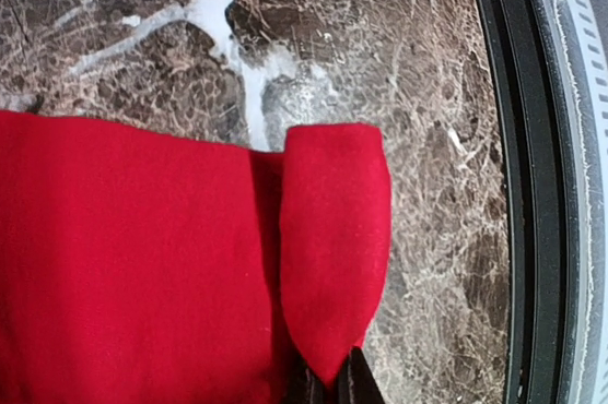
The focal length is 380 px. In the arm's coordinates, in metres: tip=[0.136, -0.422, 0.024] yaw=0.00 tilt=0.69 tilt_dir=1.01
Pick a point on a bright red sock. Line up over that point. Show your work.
Bright red sock: pixel (142, 252)
Spot straight below the gripper: (312, 345)
Gap right in the picture ≈ -0.047 m
Gap up in the picture ≈ 0.030 m
Picture right, in the arm's axes = (cos(yaw), sin(yaw)) = (cos(0.00), sin(0.00)) = (1.000, 0.000)
Picture up, in the arm's axes = (-sin(yaw), cos(yaw)) = (0.000, 1.000)
Move = gap right × picture right + gap up × picture up = -0.047 × (1.000, 0.000) + 0.030 × (0.000, 1.000) = (-0.047, 0.030) m
Goal = tip + move = (0.136, -0.422) + (-0.047, 0.030) = (0.089, -0.392) m
Distance to move = √((-0.047)² + 0.030²) = 0.056 m
Lined up to begin with (within 0.02 m)? 0.056 ≥ 0.02, so no
